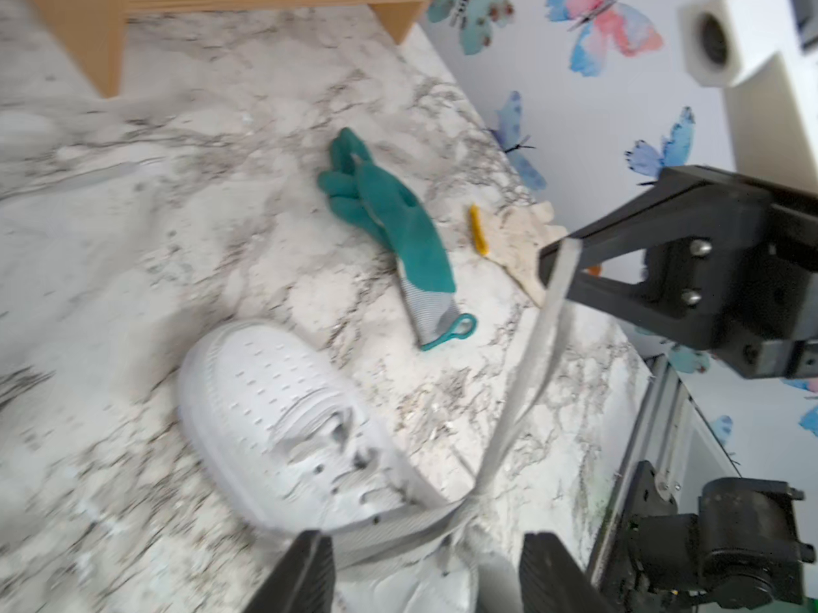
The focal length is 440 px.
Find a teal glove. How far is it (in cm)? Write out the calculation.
Position in the image: (391, 221)
Edge pixels: (333, 140), (462, 339)
Size in pixels = sqrt((462 - 333)**2 + (339 - 140)**2) = 237 px
Physical size ~ 21.1 cm
Distance = focal length * physical size / size in pixels = 440 * 21.1 / 237 = 39.2 cm
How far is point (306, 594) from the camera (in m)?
0.077
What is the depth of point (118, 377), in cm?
25.1
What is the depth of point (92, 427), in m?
0.236
